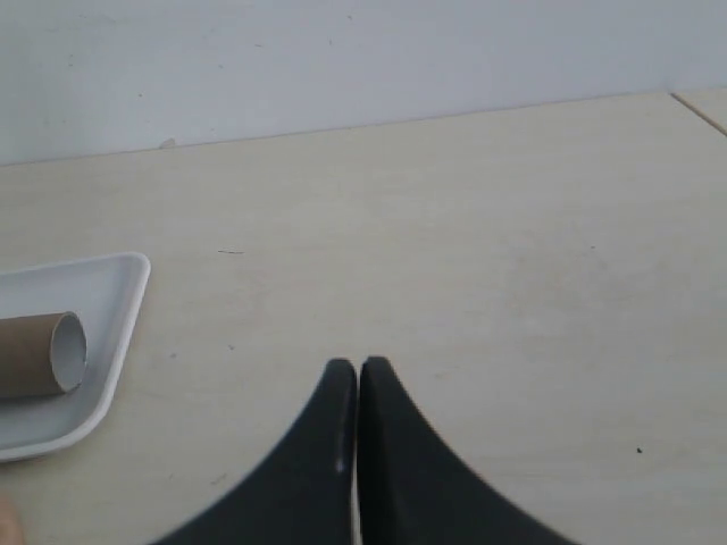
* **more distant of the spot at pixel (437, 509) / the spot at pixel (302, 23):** spot at pixel (302, 23)
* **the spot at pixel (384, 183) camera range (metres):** 0.547
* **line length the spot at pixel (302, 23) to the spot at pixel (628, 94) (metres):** 0.381
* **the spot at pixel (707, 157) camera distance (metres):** 0.519
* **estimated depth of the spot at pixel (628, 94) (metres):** 0.655
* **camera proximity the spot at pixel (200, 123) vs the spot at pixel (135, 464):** spot at pixel (135, 464)
